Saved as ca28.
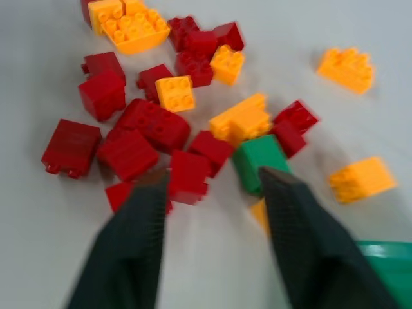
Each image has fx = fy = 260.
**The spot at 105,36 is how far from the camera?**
26.3 centimetres

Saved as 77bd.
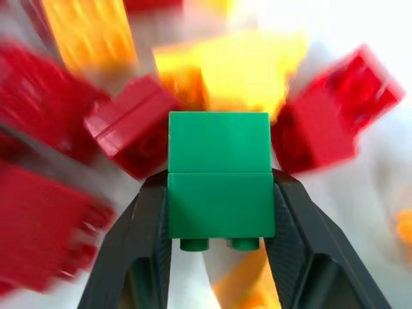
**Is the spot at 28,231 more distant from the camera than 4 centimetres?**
Yes

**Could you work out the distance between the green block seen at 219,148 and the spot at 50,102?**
6.5 centimetres

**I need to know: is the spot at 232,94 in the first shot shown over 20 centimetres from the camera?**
Yes

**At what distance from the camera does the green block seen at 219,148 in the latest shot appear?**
8.0 centimetres

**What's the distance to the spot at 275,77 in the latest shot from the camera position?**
9.8 centimetres

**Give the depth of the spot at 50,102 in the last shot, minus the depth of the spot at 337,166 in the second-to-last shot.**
-15.0 centimetres

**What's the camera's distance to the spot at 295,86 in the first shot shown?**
27.8 centimetres

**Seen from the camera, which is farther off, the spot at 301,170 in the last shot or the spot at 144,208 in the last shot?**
The spot at 301,170 in the last shot

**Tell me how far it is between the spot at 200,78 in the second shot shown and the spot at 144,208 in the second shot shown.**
5.7 centimetres

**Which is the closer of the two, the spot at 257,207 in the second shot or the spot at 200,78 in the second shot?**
The spot at 257,207 in the second shot

